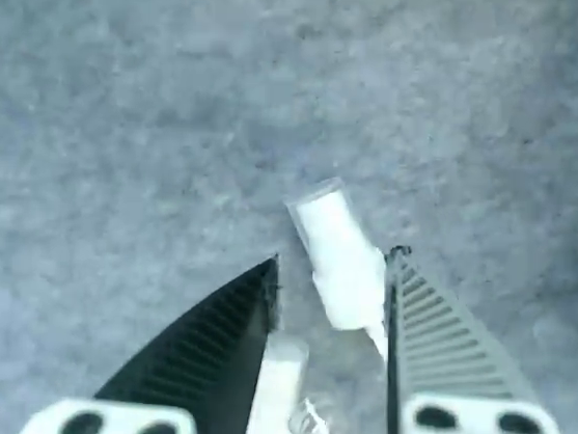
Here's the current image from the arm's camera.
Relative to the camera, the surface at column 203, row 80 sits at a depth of 0.136 m.
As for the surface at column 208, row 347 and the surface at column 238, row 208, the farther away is the surface at column 238, row 208.
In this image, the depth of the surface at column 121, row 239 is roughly 0.152 m.
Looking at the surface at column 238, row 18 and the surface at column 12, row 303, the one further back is the surface at column 12, row 303.
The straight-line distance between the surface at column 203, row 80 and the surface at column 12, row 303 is 0.100 m.
